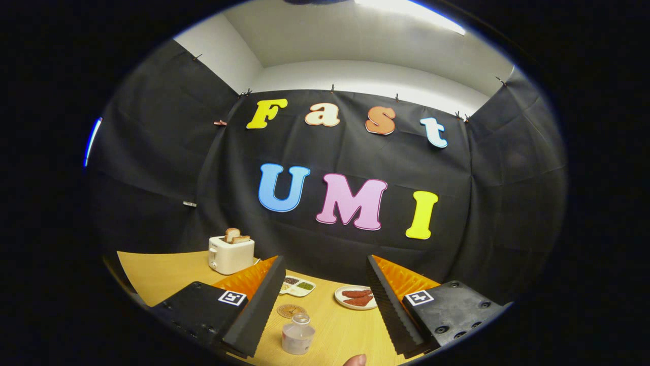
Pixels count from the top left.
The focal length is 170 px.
The spot at pixel (276, 196) sits 91.1 cm from the camera.
The depth of the spot at pixel (375, 75) is 111.4 cm.
From the viewpoint of this photo, the spot at pixel (225, 165) is 101.2 cm away.
Of the pair the spot at pixel (440, 173) and the spot at pixel (247, 158), the one farther out is the spot at pixel (247, 158).
Relative to the camera, the spot at pixel (364, 82) sits at a depth of 109.9 cm.
The actual distance between the spot at pixel (225, 165) and the spot at pixel (375, 75) is close to 151.6 cm.
Measured point to point, the spot at pixel (276, 196) and the spot at pixel (364, 82) are 124.1 cm apart.
